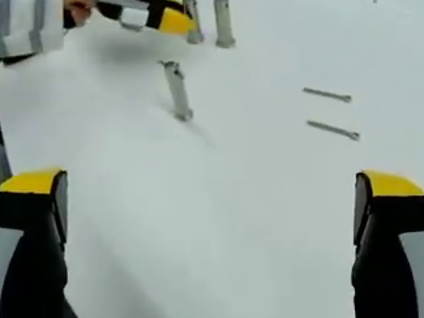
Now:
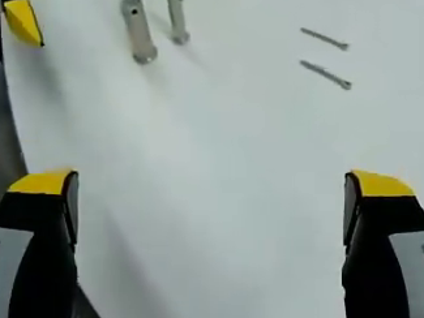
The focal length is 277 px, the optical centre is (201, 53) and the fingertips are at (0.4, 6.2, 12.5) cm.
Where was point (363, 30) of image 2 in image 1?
[362, 78]
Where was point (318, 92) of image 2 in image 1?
[327, 149]
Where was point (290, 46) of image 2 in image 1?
[294, 108]
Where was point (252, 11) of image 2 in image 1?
[251, 78]
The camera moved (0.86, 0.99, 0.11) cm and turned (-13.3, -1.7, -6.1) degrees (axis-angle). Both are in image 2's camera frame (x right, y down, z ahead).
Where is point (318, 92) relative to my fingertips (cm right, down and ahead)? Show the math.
Same point in image 1: (327, 149)
Lens distortion: too large to triangulate
Depth by eye ≈ 22.1 cm
Right of the camera ≈ 10.0 cm
Down from the camera ≈ 3.3 cm
From the fingertips = (right, down, depth) - fingertips = (10.0, 3.3, 22.1) - (0.4, 6.2, 12.5) = (9.6, -2.9, 9.6) cm
Between the fingers? no
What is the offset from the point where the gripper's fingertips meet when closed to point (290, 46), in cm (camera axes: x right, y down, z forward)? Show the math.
Same point in image 1: (294, 108)
Lens distortion: small
Corrected for the turn = (294, 108) rotated by (13.3, 1.7, 6.1) degrees = (298, 53)
Shift in x = 298 - 290 = 8 px, too small to triangulate
Depth by eye ≈ 26.2 cm
Right of the camera ≈ 8.7 cm
Down from the camera ≈ -0.8 cm
From the fingertips = (right, down, depth) - fingertips = (8.7, -0.8, 26.2) - (0.4, 6.2, 12.5) = (8.3, -7.0, 13.7) cm
Between the fingers? no
